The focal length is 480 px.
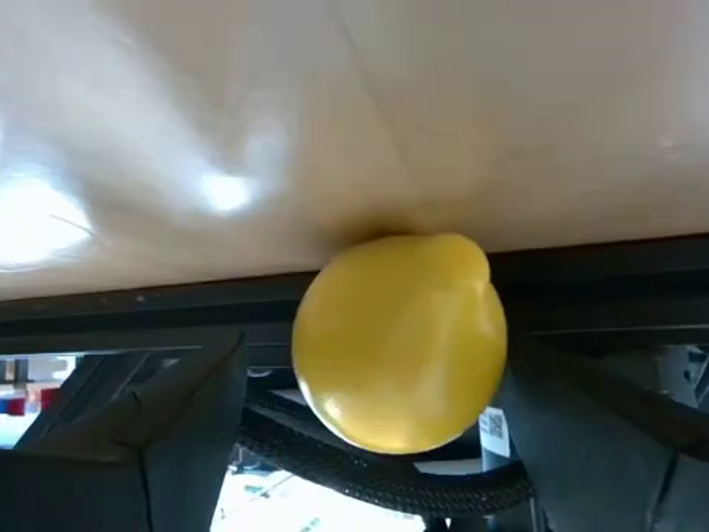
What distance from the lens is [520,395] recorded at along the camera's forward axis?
0.309 ft

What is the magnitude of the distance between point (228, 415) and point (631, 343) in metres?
0.093

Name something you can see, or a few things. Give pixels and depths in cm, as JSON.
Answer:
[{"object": "yellow lemon", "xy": [402, 359], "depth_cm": 9.5}]

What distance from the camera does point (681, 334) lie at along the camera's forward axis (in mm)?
113

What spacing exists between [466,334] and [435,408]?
0.016 m

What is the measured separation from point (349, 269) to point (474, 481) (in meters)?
0.067

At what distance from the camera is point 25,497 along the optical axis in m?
0.037

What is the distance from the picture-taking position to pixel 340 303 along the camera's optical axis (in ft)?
0.330

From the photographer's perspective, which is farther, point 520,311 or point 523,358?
point 520,311

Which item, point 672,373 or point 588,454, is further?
point 672,373

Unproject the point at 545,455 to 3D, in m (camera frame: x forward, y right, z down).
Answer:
(0.086, 0.034, 0.034)

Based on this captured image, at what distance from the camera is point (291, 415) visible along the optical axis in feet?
0.443

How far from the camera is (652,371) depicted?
11.0 centimetres

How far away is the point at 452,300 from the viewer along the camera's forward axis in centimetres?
9.5

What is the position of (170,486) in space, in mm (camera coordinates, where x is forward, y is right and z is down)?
(65, -26, 31)

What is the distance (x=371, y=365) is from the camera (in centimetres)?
9.7
